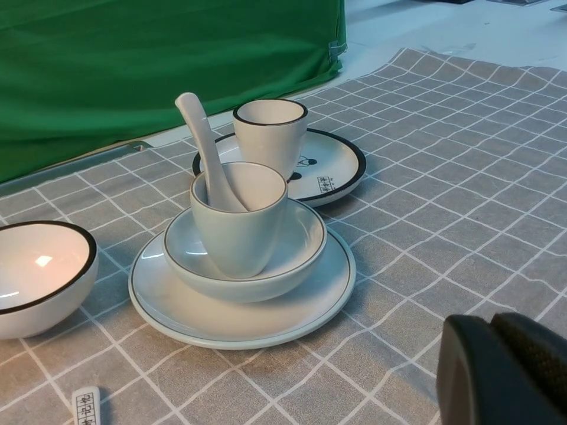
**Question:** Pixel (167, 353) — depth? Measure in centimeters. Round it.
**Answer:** 37 centimeters

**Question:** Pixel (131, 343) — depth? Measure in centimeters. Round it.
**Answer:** 38 centimeters

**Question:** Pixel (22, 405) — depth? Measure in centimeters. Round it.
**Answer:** 34 centimeters

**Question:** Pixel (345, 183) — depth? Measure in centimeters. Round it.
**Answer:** 54 centimeters

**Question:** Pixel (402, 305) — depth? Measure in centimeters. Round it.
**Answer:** 41 centimeters

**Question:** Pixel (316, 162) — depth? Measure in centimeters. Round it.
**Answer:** 62 centimeters

